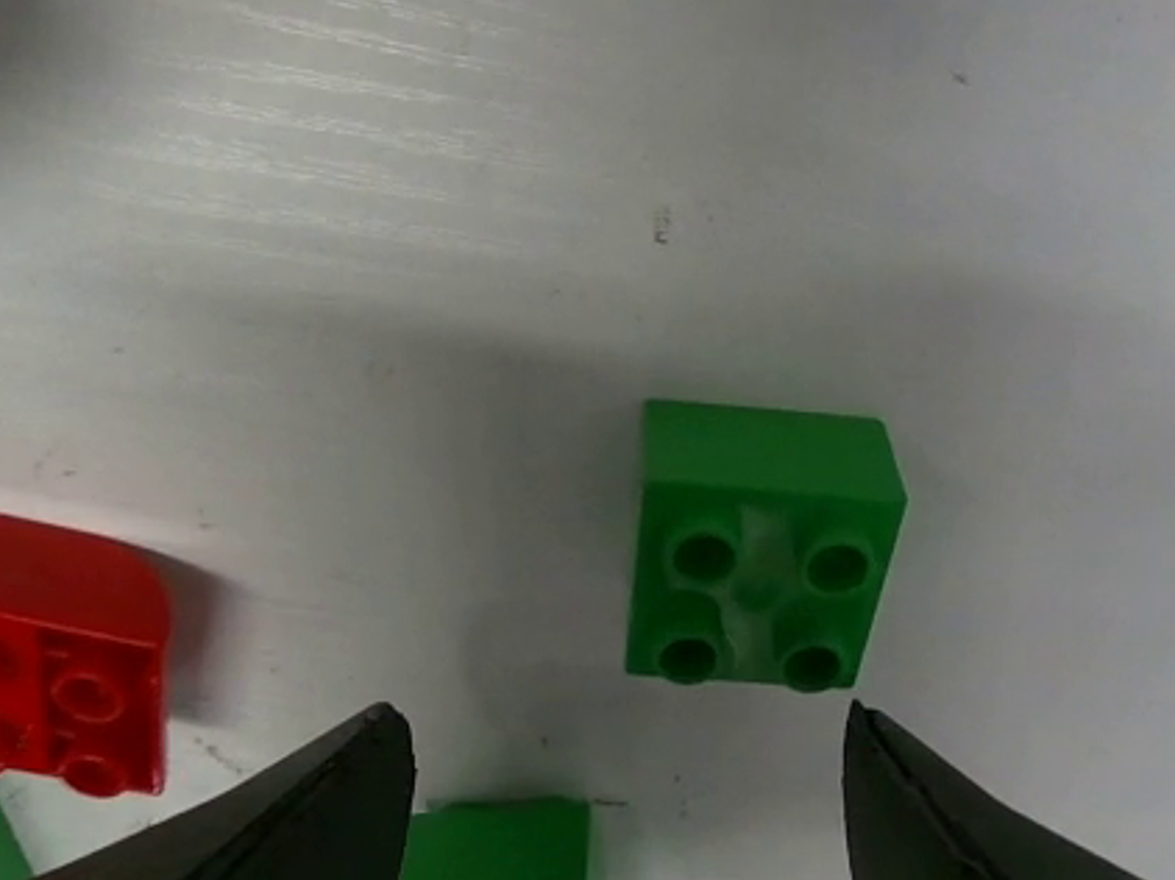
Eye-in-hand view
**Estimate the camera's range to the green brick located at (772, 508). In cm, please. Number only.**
12.7

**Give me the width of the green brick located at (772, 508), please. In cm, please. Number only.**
3.1

